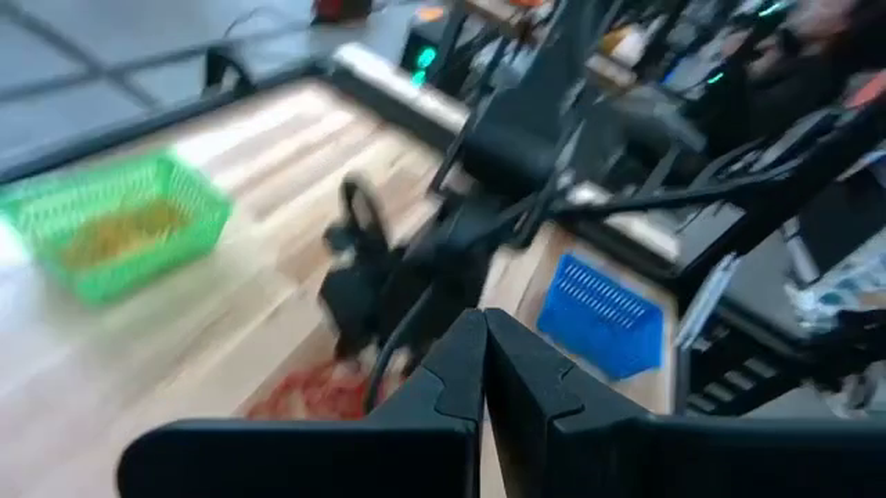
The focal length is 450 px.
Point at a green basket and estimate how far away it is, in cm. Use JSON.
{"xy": [50, 202], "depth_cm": 39.8}
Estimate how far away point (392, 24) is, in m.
3.471
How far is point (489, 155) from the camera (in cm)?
31.8
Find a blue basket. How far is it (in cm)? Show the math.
Position in the image: (601, 338)
Edges: (549, 291), (661, 358)
Apparent size = √((661 − 549)² + (358 − 291)²) = 131 px
Real size ≈ 16.3 cm
Distance from the camera = focal length × real size / apparent size = 450 × 16.3 / 131 = 56.0 cm
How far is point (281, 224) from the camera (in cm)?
53.5
